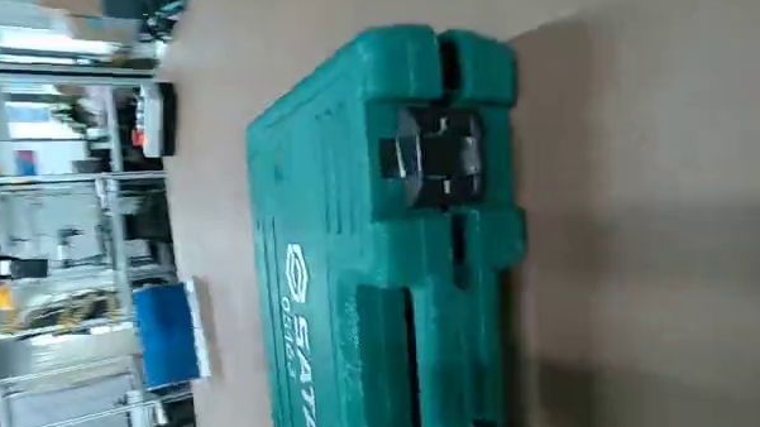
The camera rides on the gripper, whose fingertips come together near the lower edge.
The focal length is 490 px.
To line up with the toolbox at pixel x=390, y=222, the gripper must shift right.
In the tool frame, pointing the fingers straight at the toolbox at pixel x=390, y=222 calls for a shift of 2.3 centimeters right and 6.0 centimeters up.
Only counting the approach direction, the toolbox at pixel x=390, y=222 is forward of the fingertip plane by 7.8 centimeters.
